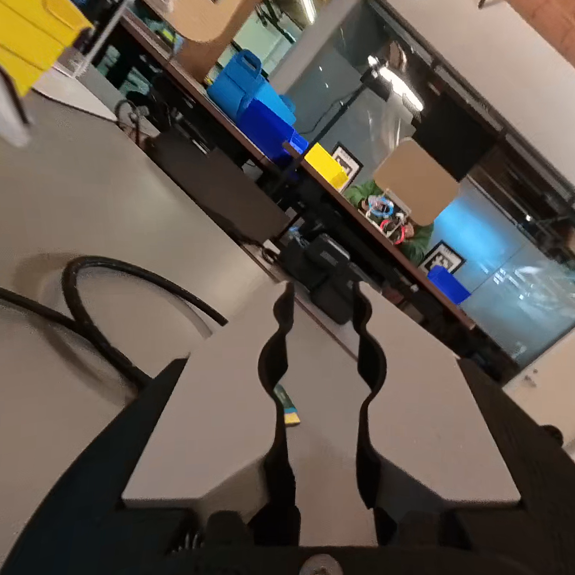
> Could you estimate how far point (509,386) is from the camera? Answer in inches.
That's 141.9 in.
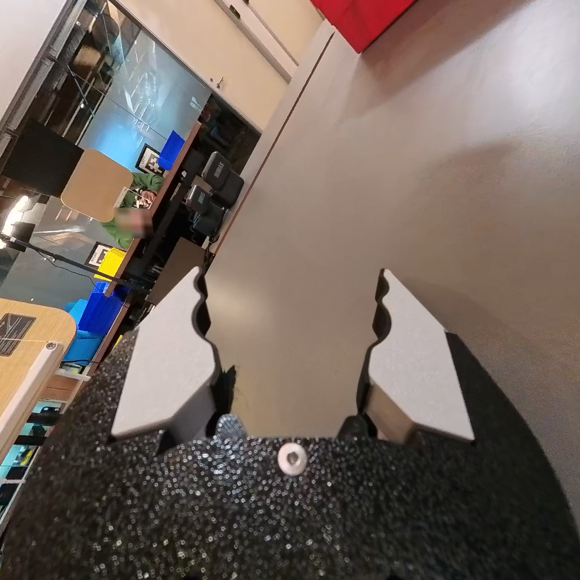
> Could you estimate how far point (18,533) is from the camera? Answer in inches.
That's 1.7 in.
